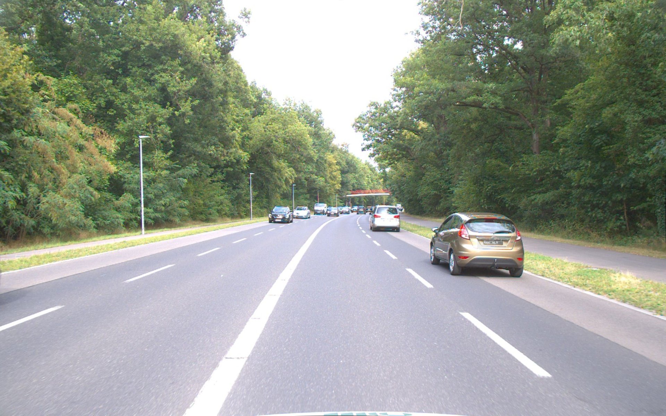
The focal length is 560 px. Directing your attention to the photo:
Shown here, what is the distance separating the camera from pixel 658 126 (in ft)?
69.7

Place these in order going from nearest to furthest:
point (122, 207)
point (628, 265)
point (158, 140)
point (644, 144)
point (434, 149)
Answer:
point (628, 265) < point (644, 144) < point (122, 207) < point (158, 140) < point (434, 149)

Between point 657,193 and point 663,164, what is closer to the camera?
point 663,164

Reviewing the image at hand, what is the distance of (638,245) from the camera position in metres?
21.9

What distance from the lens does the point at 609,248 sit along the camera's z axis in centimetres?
2071

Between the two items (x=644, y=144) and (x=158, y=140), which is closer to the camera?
(x=644, y=144)

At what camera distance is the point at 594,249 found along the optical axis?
20.1 metres

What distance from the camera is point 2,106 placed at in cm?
2225

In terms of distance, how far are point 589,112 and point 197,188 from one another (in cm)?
3649

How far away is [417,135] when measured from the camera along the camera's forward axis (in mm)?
74435

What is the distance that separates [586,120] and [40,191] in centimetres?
2390

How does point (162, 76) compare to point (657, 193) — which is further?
point (162, 76)

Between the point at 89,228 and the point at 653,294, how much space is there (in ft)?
89.4

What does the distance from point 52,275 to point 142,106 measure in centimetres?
2591

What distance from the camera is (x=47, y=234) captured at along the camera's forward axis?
1041 inches

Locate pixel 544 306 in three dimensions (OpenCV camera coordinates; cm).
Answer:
(330, 156, 897)

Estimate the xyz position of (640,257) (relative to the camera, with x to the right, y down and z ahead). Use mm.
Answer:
(9262, 1548, 17168)

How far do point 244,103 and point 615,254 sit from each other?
64501 millimetres

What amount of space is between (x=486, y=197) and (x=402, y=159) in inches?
1412

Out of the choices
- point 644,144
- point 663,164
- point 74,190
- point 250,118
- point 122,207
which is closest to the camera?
point 663,164

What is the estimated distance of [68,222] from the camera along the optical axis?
2460 cm

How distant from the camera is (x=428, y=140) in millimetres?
66103

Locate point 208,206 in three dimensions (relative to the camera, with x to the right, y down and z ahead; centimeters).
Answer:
(-1249, 16, 5392)
